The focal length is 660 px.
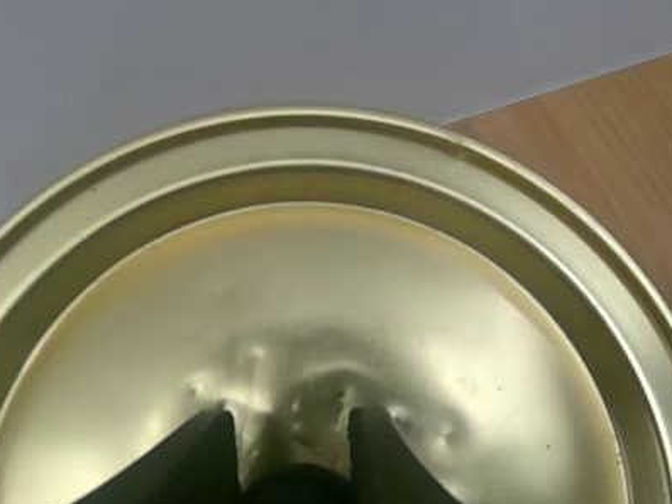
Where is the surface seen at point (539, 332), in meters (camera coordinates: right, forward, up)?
(0.045, 0.142, -0.018)

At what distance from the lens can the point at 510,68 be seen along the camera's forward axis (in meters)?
0.35

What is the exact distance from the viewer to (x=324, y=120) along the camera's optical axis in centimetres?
14.0

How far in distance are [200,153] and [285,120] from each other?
0.02 metres

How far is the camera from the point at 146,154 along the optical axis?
14.3 cm

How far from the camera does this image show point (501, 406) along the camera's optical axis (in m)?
0.14

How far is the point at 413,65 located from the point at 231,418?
9.31 inches

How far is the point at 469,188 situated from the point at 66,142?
0.702 ft

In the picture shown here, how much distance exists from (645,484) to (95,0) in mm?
226

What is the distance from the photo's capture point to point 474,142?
5.35 inches

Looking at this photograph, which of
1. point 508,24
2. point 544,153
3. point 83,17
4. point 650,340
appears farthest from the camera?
point 544,153

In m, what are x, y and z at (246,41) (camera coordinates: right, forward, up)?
(-0.036, 0.275, 0.085)

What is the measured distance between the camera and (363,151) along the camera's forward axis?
139mm

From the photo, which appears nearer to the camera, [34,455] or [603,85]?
[34,455]

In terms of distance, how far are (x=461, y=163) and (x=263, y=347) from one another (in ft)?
0.19

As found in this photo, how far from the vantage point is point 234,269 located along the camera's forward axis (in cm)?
14.7

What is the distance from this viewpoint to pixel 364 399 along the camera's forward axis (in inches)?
5.52

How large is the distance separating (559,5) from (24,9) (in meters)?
0.23

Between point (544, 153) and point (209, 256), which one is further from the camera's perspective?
point (544, 153)

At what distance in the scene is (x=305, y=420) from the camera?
140 mm

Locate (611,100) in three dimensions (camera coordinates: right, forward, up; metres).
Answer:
(0.157, 0.372, 0.086)

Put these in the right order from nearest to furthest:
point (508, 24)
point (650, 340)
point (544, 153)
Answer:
point (650, 340)
point (508, 24)
point (544, 153)
